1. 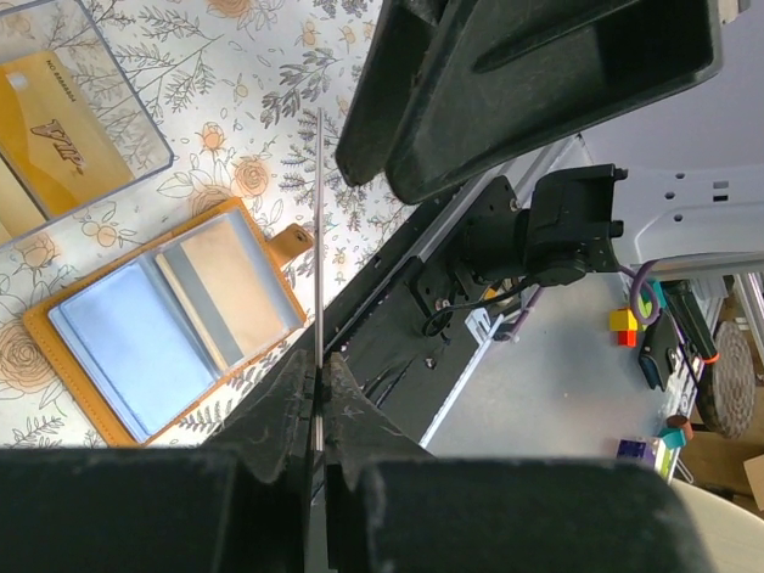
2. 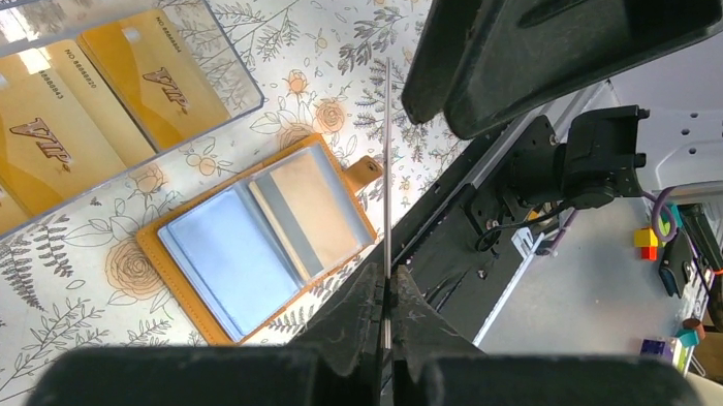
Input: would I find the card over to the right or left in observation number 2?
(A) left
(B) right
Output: A
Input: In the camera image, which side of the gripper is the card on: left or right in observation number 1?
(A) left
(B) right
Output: A
